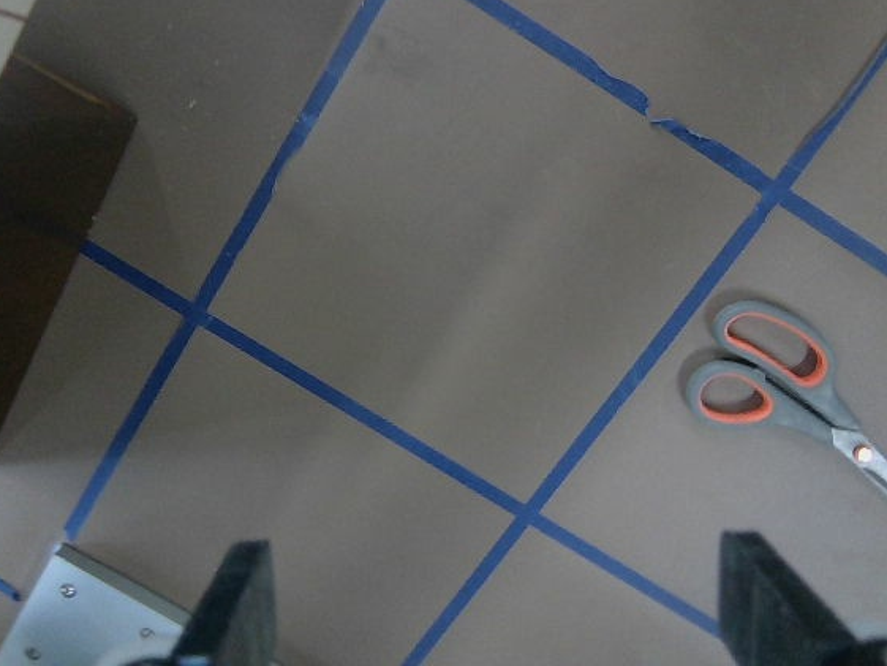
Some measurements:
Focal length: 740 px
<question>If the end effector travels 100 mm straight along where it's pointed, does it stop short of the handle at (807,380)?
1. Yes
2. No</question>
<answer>1.</answer>
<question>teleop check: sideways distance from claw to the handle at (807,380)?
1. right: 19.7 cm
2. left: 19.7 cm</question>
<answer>1.</answer>
